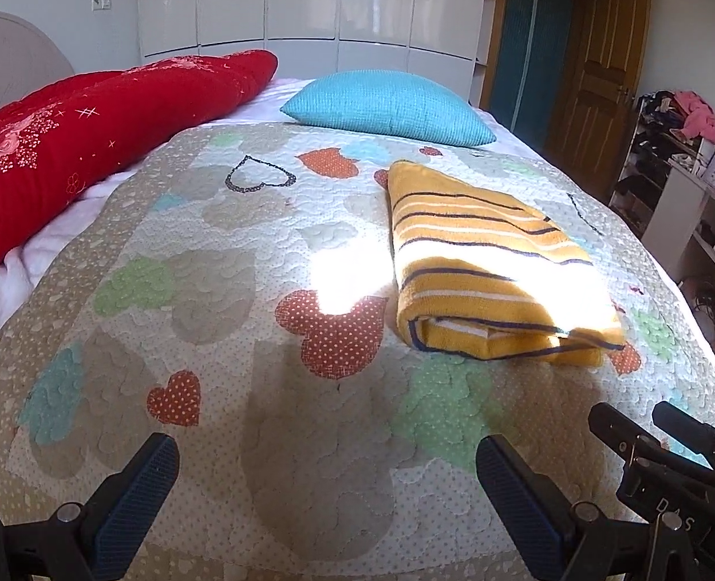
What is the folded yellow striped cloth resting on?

It is resting on the bed, on top of the heart-patterned quilt.

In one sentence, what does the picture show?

The picture shows a sunlit bedroom with bedding and a folded striped cloth on a bed, seen from behind black gripper jaws.

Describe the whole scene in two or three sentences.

A bed with a patterned cover fills most of the view, with a folded striped cloth, a blue pillow and a bulky red item of bedding on it. Bright sunlight falls across the bed, and black gripper parts show along the bottom edge. In the background are a pale paneled headboard, a wooden door and a cluttered shelf on the right.

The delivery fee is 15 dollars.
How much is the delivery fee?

15 dollars

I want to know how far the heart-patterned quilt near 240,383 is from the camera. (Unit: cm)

21.9 cm.

